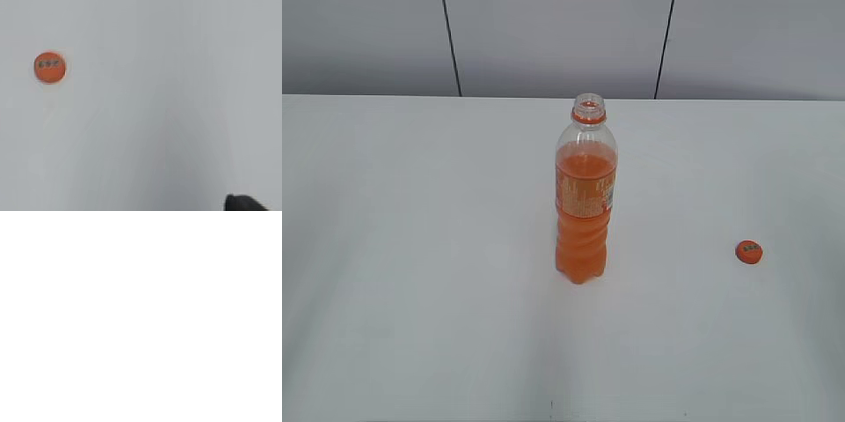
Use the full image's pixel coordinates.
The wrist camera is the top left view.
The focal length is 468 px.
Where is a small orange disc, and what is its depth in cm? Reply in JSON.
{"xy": [48, 67], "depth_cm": 44.5}
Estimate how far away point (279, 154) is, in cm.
43.3
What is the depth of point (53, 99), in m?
0.44
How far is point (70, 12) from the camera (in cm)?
47.6
